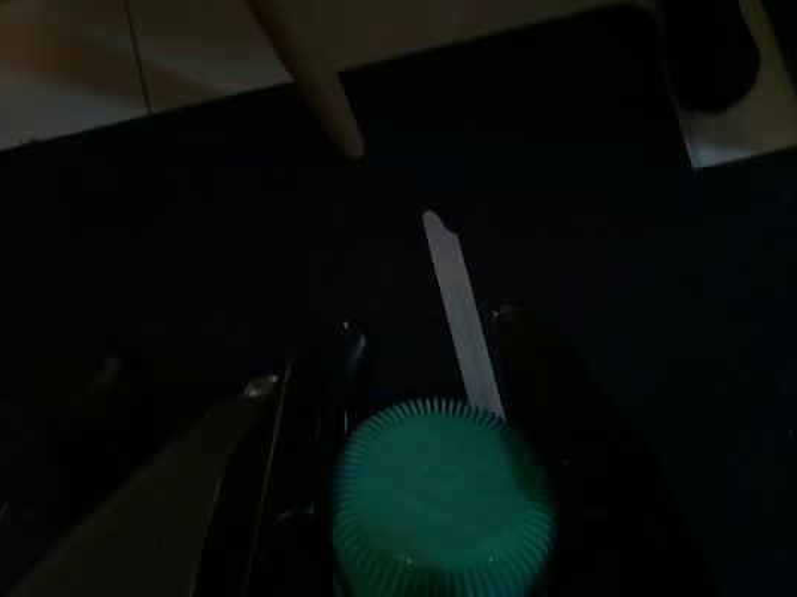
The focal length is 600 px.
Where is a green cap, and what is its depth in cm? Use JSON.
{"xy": [444, 493], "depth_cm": 7.0}
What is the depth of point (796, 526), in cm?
57.0
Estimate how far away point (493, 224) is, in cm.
62.7
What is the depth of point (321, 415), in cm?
8.1
